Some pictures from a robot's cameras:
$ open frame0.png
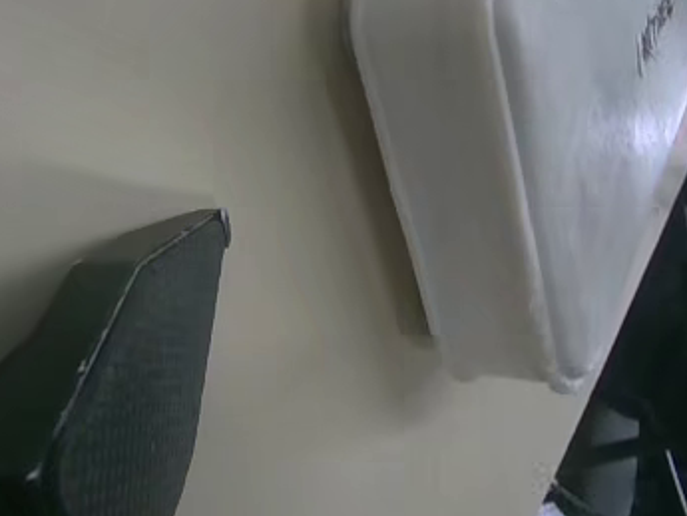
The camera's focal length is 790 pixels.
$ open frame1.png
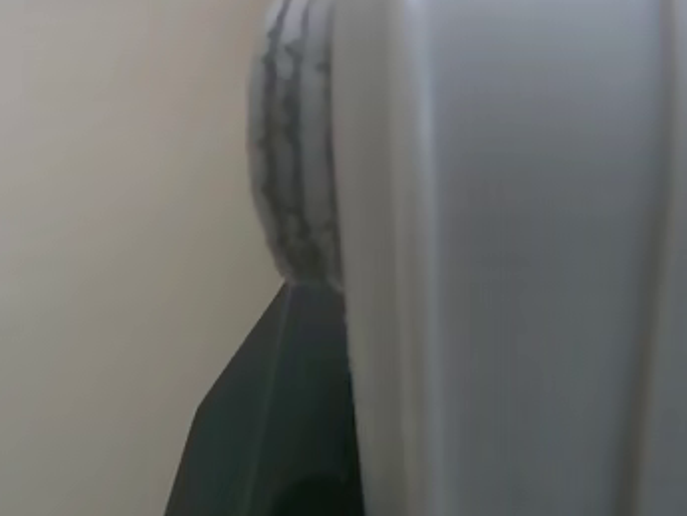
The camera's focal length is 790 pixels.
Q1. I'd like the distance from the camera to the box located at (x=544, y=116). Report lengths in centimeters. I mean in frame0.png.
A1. 10.9 cm.

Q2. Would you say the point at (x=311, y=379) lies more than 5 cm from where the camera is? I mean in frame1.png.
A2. Yes.

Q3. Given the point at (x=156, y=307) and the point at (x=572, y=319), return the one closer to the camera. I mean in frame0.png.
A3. The point at (x=156, y=307).

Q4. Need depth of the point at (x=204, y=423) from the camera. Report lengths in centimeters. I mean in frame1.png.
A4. 6.8 cm.

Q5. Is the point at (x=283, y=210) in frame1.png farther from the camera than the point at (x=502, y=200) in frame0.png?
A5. No.

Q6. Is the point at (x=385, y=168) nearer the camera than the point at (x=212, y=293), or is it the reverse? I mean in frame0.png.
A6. The point at (x=212, y=293).

